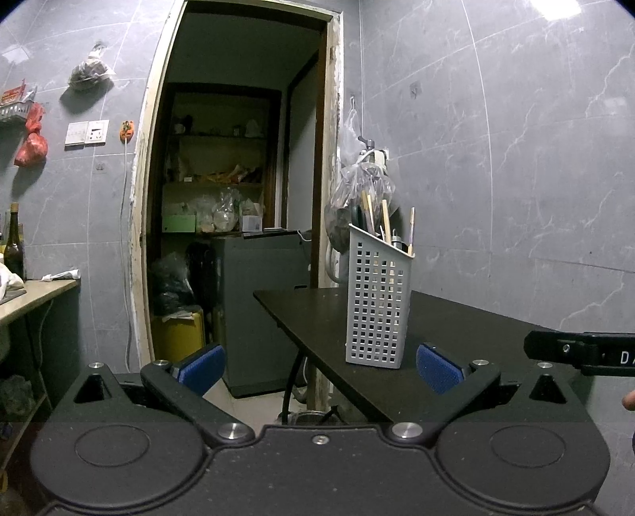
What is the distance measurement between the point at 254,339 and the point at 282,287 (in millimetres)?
298

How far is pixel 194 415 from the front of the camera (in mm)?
64

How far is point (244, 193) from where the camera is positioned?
86.66 inches

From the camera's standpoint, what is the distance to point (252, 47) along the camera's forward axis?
1721mm

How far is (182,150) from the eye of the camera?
6.378 ft

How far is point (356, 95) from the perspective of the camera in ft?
3.619

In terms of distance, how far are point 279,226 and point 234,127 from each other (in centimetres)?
88.8

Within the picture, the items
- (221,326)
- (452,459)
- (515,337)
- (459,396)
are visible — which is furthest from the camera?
(221,326)

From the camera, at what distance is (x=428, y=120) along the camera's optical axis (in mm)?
795

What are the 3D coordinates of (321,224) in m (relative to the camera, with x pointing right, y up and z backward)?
(0.012, 0.204, -1.169)

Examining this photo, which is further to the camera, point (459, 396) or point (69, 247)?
point (69, 247)

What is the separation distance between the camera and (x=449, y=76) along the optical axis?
2.234 ft

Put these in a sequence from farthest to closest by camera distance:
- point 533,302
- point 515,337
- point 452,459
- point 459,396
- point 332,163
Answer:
point 332,163, point 533,302, point 515,337, point 459,396, point 452,459

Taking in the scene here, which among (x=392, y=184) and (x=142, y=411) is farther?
(x=392, y=184)

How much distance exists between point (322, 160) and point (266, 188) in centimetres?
117.3

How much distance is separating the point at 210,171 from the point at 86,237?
1.461 metres

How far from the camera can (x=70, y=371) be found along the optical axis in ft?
2.526

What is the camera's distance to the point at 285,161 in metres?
2.136

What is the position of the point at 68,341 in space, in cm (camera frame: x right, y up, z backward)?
(-89.3, -23.5, -76.7)

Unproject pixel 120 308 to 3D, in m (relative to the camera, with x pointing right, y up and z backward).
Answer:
(-0.678, -0.111, -0.857)

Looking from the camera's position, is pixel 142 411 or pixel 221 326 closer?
pixel 142 411

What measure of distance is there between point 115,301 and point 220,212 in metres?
1.431

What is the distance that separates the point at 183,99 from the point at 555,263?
8.200 feet
